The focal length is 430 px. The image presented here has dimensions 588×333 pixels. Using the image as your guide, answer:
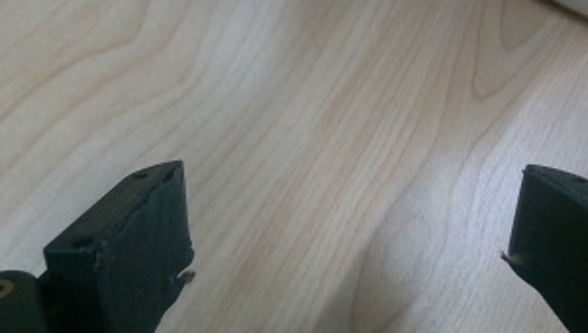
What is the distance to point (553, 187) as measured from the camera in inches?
3.27

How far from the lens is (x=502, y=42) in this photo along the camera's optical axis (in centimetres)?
16.8

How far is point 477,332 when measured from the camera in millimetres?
126

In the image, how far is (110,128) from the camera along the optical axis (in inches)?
5.60

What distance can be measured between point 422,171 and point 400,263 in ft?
0.108

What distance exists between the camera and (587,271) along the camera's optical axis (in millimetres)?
74

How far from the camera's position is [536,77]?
0.534ft

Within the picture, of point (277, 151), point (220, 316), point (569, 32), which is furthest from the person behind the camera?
point (569, 32)

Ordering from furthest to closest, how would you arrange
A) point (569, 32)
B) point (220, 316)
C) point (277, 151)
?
point (569, 32) → point (277, 151) → point (220, 316)

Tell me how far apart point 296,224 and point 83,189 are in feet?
0.221

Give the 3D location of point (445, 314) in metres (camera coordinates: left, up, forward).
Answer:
(-0.047, -0.046, 0.128)

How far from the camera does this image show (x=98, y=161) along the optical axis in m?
0.138

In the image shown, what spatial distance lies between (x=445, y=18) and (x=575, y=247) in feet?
0.392

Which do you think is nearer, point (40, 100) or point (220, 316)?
point (220, 316)

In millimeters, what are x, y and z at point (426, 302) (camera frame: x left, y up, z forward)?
(-41, -42, 128)

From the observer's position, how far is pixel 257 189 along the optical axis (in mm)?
138

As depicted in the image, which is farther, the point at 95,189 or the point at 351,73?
the point at 351,73

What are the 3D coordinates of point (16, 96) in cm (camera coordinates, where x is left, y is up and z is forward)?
(9.1, 2.3, 14.4)

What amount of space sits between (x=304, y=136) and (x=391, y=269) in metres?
0.052

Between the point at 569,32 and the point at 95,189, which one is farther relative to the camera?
the point at 569,32

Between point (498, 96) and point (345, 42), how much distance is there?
0.062 m

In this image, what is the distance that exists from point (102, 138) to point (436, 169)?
112 mm

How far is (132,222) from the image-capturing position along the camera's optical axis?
74 mm
